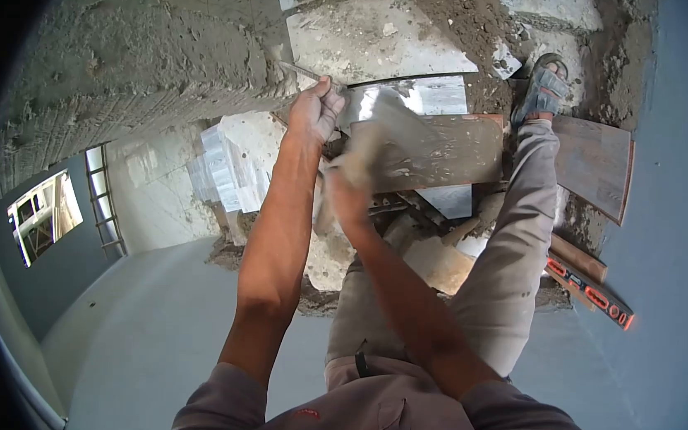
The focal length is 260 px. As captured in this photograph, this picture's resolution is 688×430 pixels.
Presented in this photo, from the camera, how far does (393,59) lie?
0.452 metres

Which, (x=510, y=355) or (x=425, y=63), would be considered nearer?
(x=510, y=355)

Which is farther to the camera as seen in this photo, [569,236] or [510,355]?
[569,236]

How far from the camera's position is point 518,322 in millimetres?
320

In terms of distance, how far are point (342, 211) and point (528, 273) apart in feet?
1.058

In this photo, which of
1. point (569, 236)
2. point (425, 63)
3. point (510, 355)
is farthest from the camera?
point (569, 236)

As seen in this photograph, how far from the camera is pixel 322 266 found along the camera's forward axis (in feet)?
4.329

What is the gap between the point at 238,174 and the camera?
104.9 centimetres

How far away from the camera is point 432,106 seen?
56.7 cm

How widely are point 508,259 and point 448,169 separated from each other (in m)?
0.324

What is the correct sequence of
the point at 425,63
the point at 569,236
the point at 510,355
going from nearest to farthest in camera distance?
the point at 510,355 < the point at 425,63 < the point at 569,236

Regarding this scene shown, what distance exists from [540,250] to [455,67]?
40.7 centimetres

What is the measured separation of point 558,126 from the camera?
624 millimetres

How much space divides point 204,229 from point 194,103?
10.442 ft

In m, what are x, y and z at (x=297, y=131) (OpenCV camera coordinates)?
(-0.064, -0.113, 0.329)

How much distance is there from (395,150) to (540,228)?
1.254 feet

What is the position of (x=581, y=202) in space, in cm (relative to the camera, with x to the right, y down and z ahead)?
(91.0, -5.9, 66.0)

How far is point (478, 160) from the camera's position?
1.959 ft

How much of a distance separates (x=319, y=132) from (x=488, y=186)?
0.551 m

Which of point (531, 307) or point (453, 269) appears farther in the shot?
point (453, 269)

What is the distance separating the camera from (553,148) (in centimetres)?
43.5

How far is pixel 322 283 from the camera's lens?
4.496ft

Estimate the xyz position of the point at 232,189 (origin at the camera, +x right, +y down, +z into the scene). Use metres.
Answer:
(-0.519, -0.119, 1.097)
